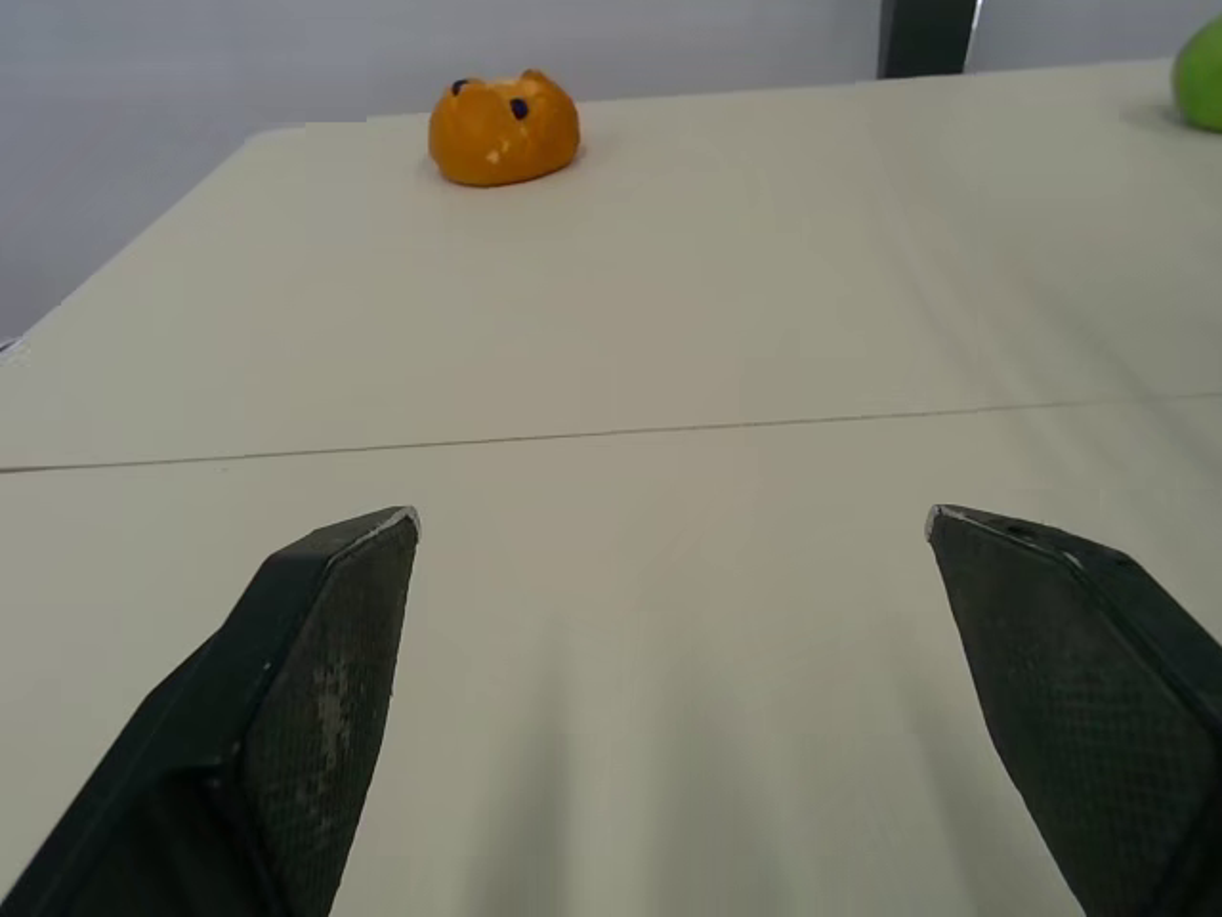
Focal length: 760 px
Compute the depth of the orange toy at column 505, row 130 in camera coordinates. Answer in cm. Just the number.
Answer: 39.8
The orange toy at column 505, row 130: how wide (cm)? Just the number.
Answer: 5.5
